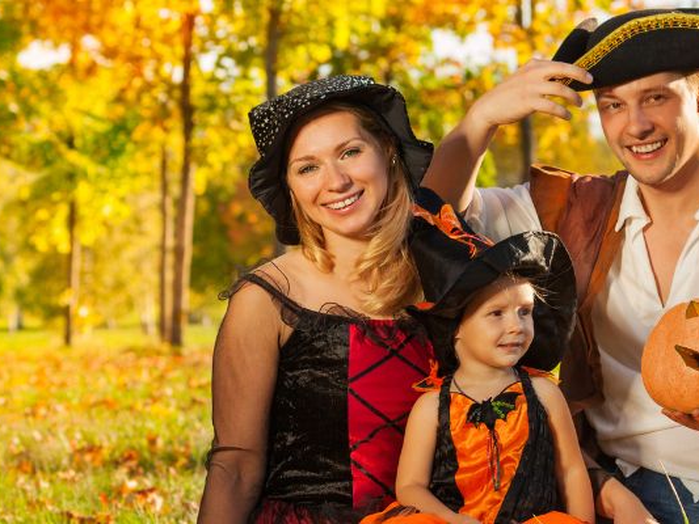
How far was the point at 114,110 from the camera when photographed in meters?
16.9

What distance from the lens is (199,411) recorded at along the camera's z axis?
845 cm

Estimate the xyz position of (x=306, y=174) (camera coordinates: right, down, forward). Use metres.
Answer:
(-0.13, -0.25, 3.33)

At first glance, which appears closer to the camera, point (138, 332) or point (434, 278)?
point (434, 278)

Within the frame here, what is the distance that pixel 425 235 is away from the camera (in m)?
3.28

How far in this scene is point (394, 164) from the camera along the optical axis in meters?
3.40

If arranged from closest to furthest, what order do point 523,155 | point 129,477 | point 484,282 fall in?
point 484,282, point 129,477, point 523,155

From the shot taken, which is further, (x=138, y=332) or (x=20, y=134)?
(x=138, y=332)

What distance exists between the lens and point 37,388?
38.3ft

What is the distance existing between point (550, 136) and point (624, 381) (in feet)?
35.4

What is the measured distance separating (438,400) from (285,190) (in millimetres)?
829

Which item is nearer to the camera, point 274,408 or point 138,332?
point 274,408

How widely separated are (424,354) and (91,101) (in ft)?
49.6

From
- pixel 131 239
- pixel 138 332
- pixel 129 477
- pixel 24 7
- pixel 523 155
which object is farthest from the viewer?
pixel 138 332

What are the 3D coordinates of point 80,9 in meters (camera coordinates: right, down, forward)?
(-3.65, -3.43, 15.52)

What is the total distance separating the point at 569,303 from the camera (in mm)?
3309

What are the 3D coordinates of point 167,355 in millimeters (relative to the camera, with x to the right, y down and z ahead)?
(-2490, 1282, 15586)

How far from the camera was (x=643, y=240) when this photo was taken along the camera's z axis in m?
3.49

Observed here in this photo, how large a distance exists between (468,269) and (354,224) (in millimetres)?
416

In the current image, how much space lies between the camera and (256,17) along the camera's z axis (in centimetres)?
1378

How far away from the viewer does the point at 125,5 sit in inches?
585

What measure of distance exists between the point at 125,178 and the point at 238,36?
135 inches

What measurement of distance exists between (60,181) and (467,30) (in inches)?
322
